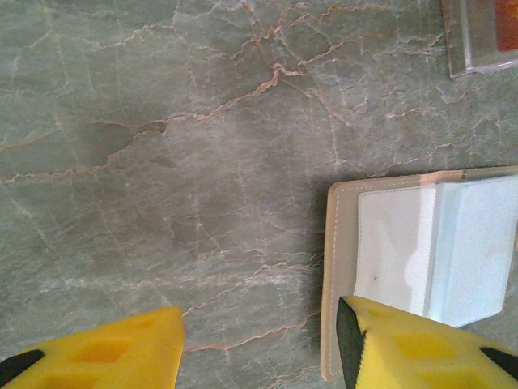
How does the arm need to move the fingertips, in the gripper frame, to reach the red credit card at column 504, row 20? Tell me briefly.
Head 12.6cm to the right, 8.2cm up and 12.0cm forward.
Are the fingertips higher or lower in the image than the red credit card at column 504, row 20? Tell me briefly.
The fingertips are lower in the image.
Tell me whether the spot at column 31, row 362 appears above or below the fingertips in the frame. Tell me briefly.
The spot at column 31, row 362 appears below the fingertips in the frame.
